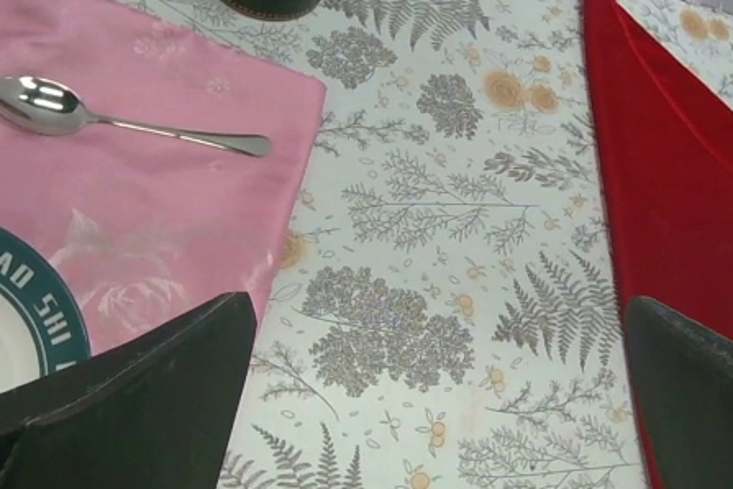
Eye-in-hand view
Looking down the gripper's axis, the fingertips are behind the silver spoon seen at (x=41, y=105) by 22 centimetres.
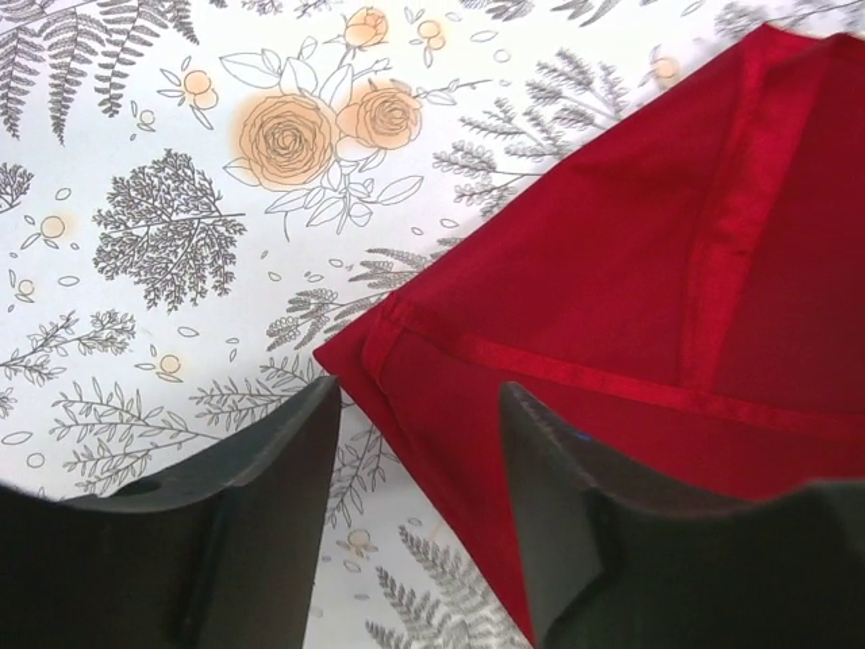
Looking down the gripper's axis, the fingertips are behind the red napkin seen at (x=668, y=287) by 7 centimetres.
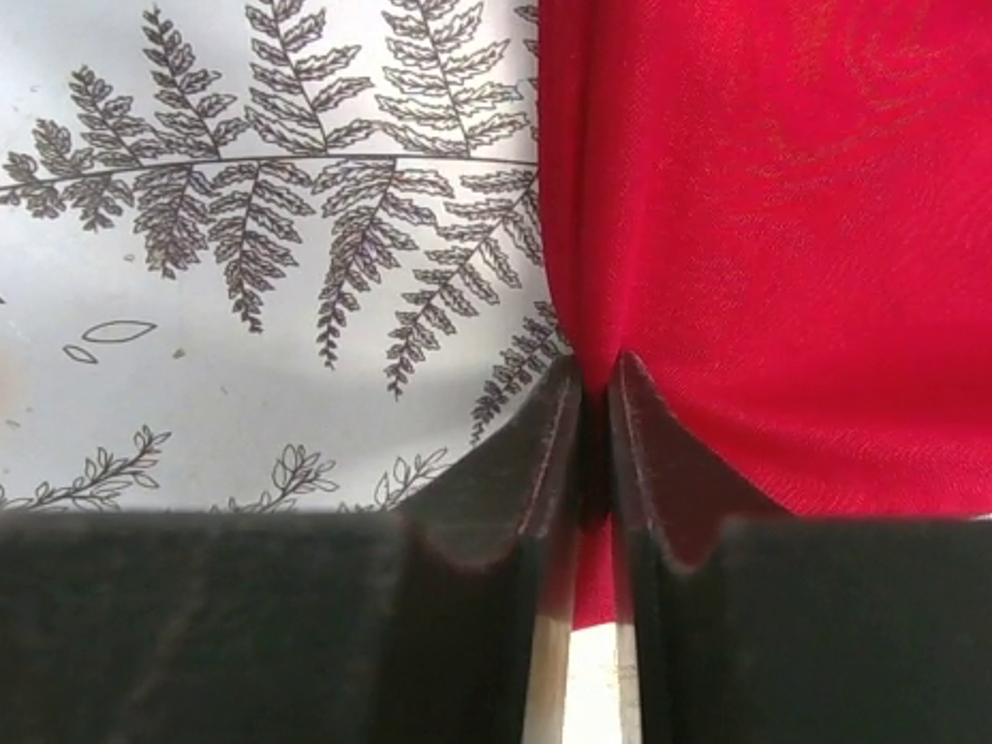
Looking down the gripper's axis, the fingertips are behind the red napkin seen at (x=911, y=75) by 4 centimetres.
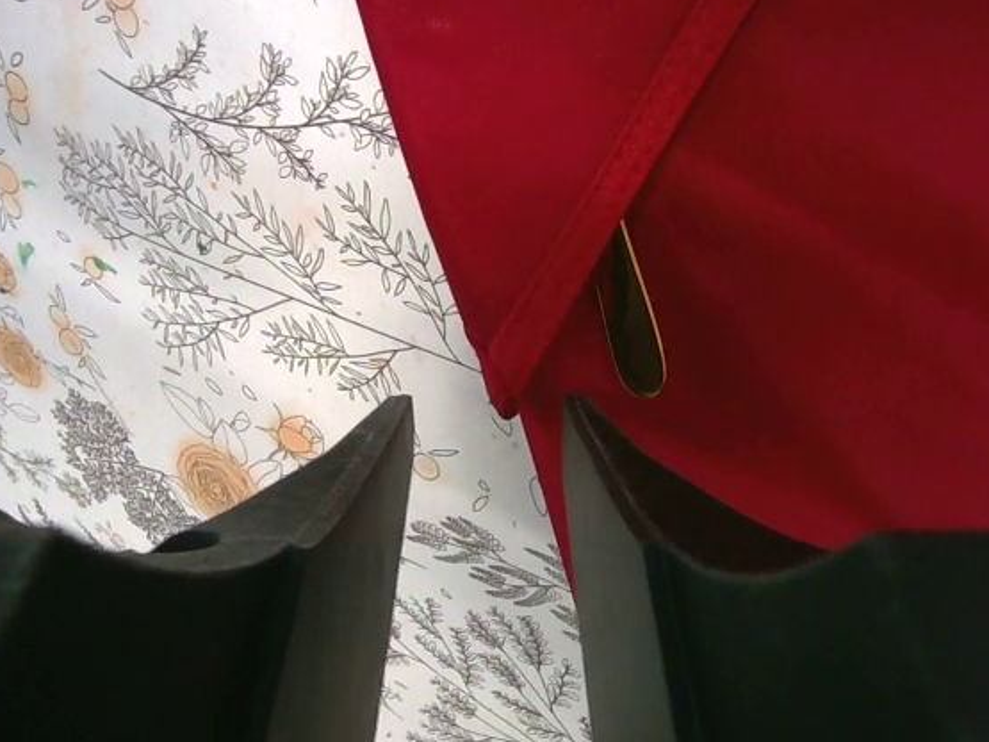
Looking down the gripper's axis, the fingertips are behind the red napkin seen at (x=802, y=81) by 3 centimetres.
